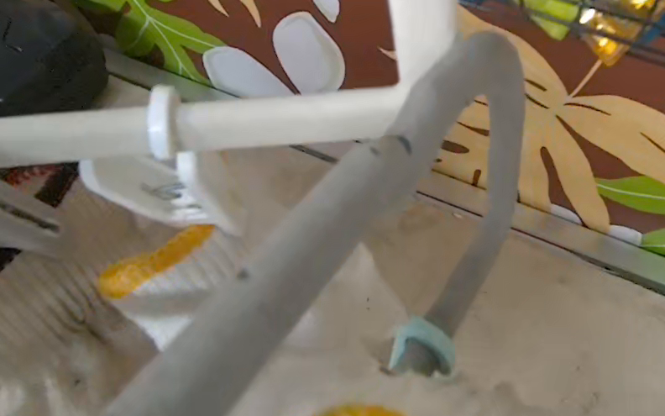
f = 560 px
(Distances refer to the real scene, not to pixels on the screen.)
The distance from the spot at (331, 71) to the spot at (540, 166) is 17.3 cm.
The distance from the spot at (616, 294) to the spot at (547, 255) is 5.1 cm.
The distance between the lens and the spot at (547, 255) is 39.2 cm.
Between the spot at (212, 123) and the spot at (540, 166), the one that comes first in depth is the spot at (212, 123).
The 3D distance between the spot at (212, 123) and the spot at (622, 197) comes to 35.3 cm.
